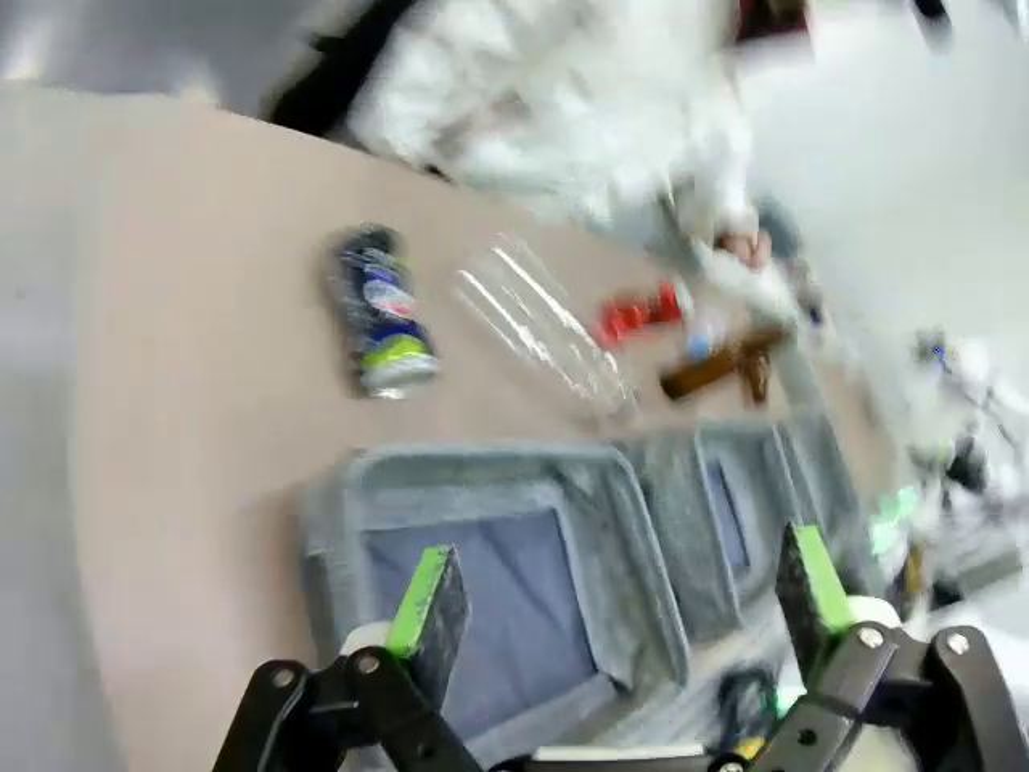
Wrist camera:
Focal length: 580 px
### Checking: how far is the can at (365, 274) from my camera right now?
424 mm

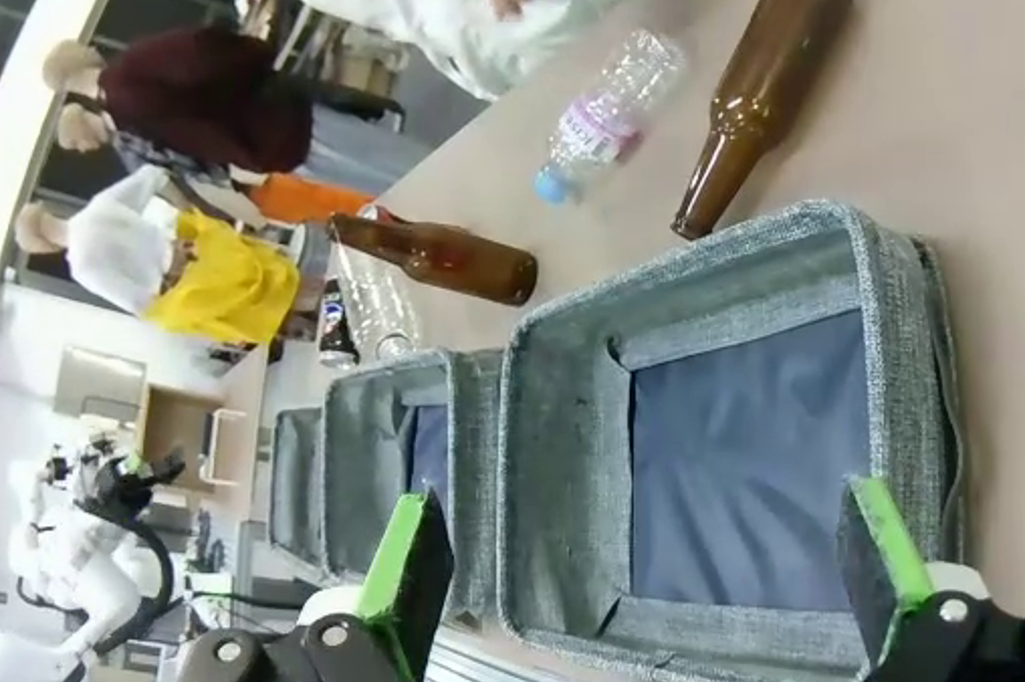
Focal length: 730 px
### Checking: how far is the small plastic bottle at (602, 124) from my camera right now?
563 mm

